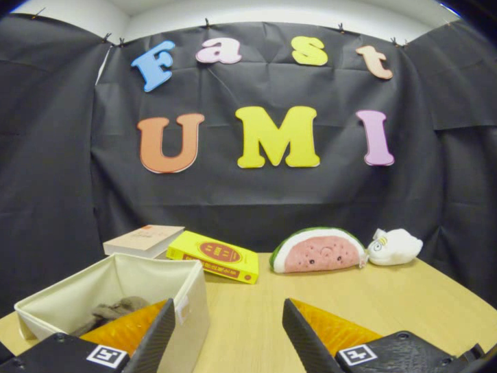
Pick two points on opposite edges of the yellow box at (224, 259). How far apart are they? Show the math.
Actual size ≈ 26.1 cm
Edges: (171, 243), (258, 270)
Apparent size = √((258 − 171)² + (270 − 243)²) = 91 px
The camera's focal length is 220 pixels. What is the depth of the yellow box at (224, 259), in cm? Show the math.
Depth = focal length × actual size / apparent size = 220 × 26.1 / 91 = 63.1 cm
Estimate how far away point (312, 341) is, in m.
0.085
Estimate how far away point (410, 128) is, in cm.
78.8
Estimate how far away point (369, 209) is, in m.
0.896
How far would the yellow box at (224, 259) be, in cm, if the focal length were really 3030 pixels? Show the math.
Depth = focal length × actual size / apparent size = 3030 × 26.1 / 91 = 869.0 cm
